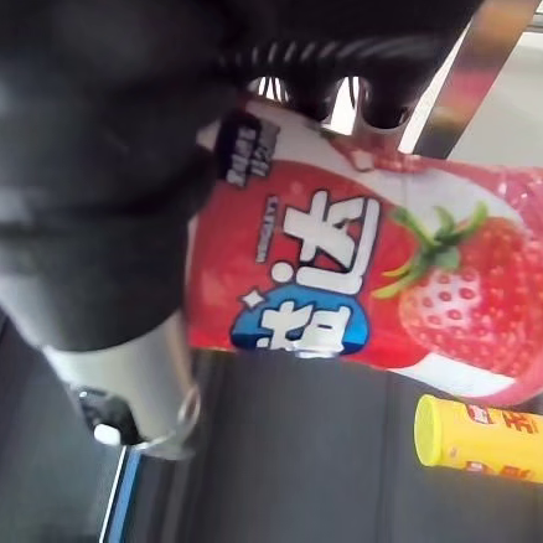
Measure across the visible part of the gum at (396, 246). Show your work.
Actual size ≈ 5.3 cm
Opposite edges: (373, 367), (414, 156)
Size in pixels = √((414 - 373)² + (367 - 156)²) = 215 px
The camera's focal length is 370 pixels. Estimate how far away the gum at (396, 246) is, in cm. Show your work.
Depth = focal length × actual size / size in pixels = 370 × 5.3 / 215 = 9.1 cm
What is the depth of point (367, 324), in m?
0.088
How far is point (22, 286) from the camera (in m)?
0.056
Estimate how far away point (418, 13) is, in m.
0.067
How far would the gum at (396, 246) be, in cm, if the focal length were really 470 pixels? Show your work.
Depth = focal length × actual size / size in pixels = 470 × 5.3 / 215 = 11.6 cm
